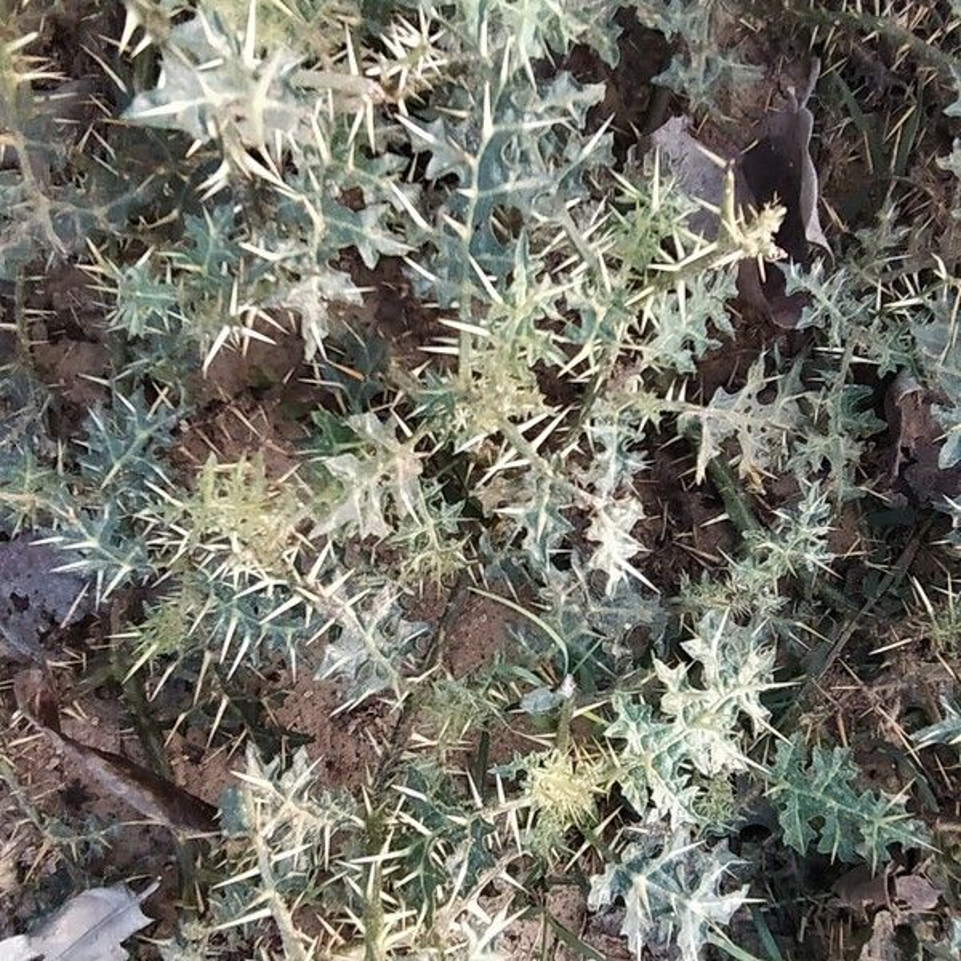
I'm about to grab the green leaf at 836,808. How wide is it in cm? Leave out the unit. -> 2.8
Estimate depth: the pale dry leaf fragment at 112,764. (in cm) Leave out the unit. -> 52.2
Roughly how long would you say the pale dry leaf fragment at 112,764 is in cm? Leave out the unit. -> 7.2
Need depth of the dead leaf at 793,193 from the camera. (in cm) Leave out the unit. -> 52.6
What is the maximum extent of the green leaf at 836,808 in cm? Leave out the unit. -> 4.9
